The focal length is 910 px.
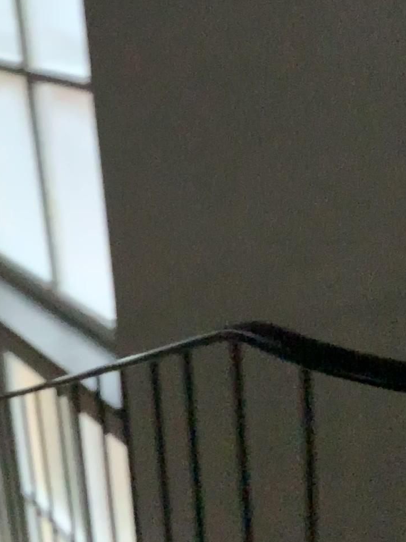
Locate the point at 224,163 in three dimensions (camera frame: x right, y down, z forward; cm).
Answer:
(4, -23, 193)

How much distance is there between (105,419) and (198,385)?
1.80ft

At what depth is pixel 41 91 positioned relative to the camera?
121 inches

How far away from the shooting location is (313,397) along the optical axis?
6.21 feet

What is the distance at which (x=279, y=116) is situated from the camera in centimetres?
174

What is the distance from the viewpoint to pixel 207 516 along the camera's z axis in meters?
2.28

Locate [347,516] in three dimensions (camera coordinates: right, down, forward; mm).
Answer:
(293, 499, 1918)

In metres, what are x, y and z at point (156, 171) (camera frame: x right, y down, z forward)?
(-0.11, -0.24, 2.16)

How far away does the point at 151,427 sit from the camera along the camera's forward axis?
249 centimetres

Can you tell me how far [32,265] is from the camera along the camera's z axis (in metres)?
3.50

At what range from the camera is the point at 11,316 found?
3476mm

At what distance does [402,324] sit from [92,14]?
3.58ft

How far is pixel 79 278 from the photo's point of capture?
3191mm

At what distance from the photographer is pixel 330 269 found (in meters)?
1.75
